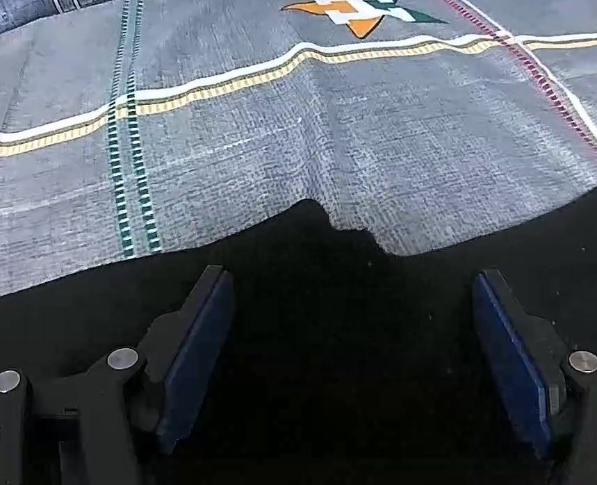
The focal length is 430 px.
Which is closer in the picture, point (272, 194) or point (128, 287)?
point (128, 287)

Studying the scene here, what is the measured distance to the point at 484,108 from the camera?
0.192 metres

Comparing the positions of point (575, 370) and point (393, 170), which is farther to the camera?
point (393, 170)

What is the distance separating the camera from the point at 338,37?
227 millimetres

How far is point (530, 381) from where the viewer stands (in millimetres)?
72

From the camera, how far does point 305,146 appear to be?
175mm

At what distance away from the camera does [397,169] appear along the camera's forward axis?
17.0 cm

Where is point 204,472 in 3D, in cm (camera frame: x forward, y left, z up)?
(9.9, 2.6, -6.1)

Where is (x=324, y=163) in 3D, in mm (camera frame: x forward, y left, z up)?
(170, -11, 32)

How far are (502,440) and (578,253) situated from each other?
7.8 cm

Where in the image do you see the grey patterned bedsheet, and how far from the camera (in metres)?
(287, 108), 0.188 metres

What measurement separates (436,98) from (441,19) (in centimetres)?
9.4

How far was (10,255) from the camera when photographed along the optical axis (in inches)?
5.70

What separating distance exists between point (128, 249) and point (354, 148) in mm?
99

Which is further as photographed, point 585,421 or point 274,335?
point 274,335

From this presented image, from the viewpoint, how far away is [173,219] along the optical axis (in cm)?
15.6

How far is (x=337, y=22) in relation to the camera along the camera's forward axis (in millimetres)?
240

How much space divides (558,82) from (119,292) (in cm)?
24.9
